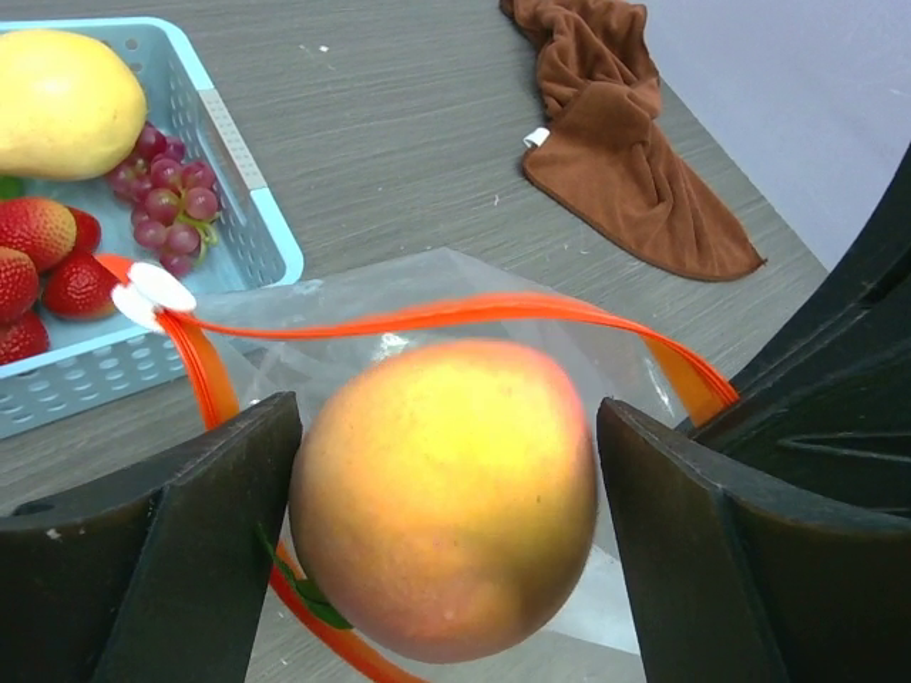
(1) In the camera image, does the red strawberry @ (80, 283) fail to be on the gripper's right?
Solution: yes
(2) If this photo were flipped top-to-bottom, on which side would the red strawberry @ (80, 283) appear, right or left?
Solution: left
